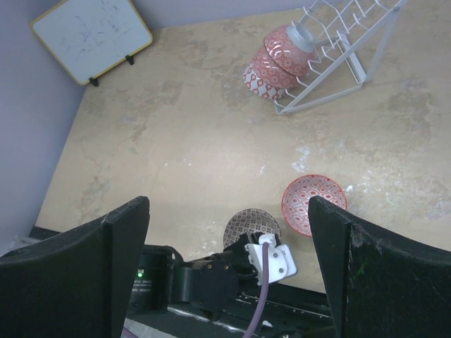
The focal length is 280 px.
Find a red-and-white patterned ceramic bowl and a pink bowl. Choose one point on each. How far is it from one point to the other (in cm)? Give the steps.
Red-and-white patterned ceramic bowl: at (270, 72), depth ≈ 56.7 cm
Pink bowl: at (290, 46), depth ≈ 52.0 cm
Difference across the image ≈ 4.6 cm
Depth difference = 56.7 - 52.0 = 4.7 cm
Distance = √(difference across the image² + depth difference²) = √(4.6² + 4.7²) = 6.6 cm
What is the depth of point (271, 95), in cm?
60.8
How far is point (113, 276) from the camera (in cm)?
10.7
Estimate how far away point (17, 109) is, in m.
0.789
